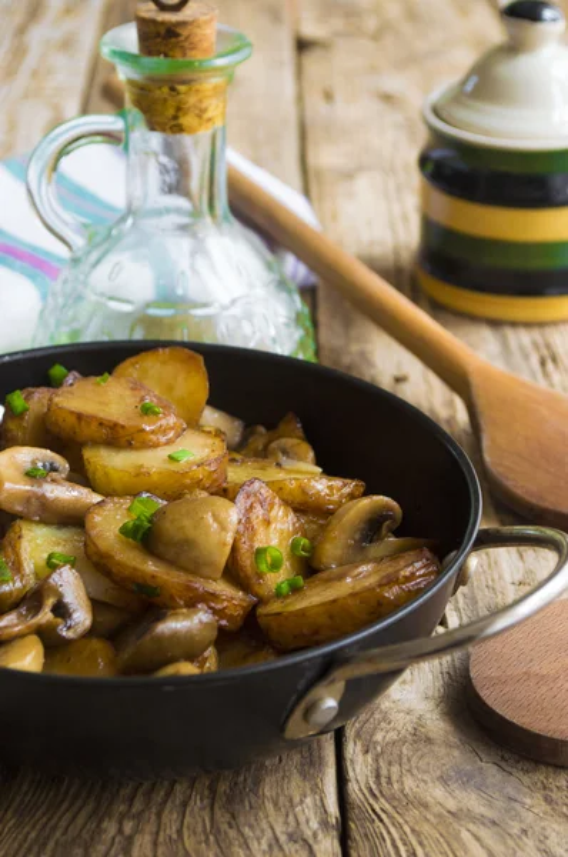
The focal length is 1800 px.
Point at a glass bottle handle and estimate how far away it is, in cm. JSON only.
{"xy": [50, 164], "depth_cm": 73.0}
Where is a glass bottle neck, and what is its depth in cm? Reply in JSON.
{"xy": [176, 174], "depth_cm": 72.3}
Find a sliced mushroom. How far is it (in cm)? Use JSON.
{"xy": [164, 639], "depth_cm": 53.4}
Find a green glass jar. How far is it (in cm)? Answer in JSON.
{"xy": [166, 220], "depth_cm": 73.8}
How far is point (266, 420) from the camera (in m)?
0.683
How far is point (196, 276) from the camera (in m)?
0.738
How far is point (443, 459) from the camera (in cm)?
61.4
